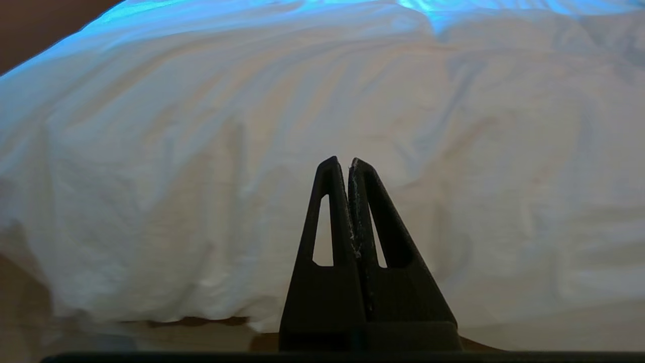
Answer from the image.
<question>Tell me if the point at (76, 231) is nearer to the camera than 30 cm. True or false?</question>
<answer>False</answer>
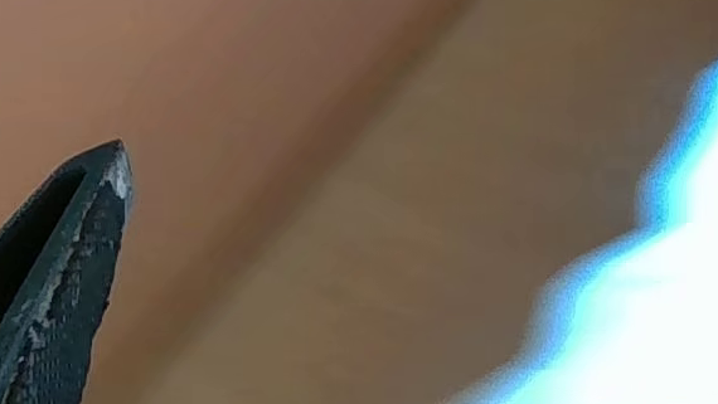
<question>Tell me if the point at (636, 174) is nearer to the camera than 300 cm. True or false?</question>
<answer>True</answer>
